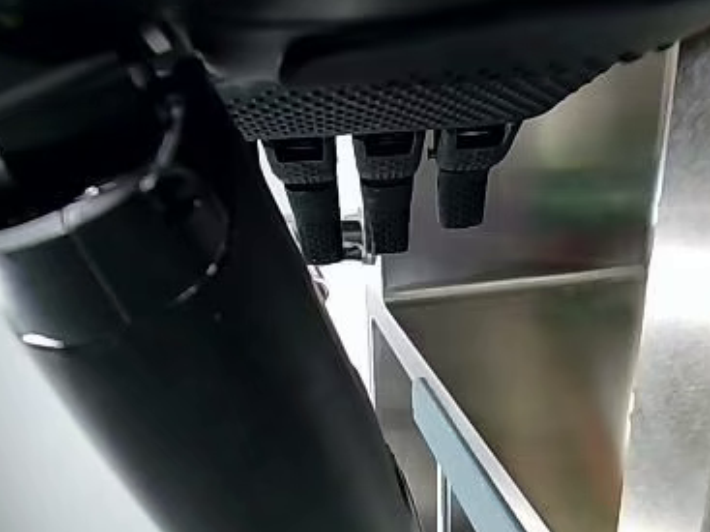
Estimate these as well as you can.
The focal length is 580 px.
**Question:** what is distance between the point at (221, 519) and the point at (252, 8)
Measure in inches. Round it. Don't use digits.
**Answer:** two inches

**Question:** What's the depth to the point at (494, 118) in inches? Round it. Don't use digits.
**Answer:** three inches

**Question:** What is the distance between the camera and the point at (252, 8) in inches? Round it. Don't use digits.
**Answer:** two inches

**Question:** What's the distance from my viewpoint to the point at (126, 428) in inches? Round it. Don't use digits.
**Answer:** two inches

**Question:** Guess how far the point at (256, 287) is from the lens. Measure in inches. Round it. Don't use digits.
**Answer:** two inches

